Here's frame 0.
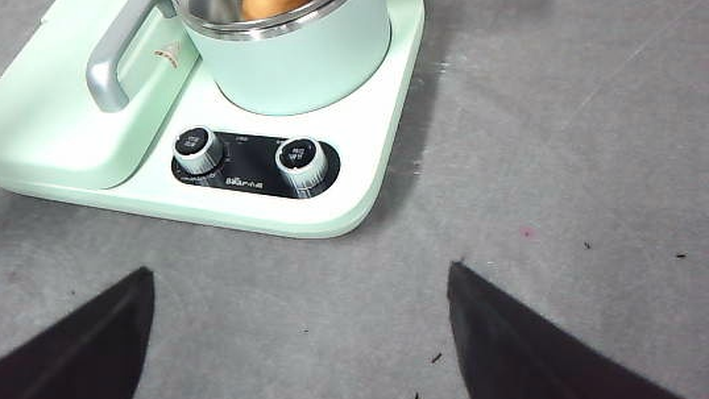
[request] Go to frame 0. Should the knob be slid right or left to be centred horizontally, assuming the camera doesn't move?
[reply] Right
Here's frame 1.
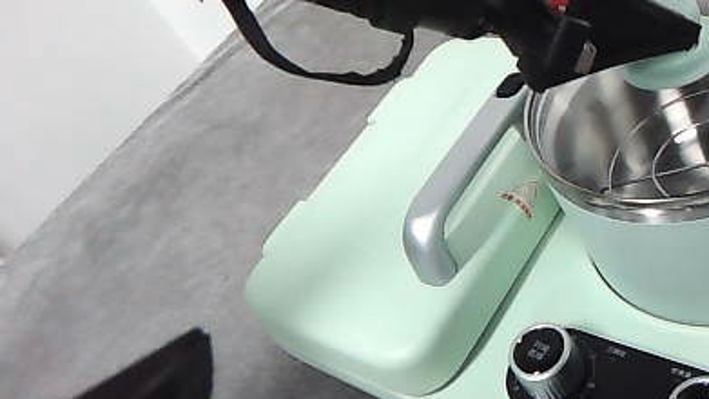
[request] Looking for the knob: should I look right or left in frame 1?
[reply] Right
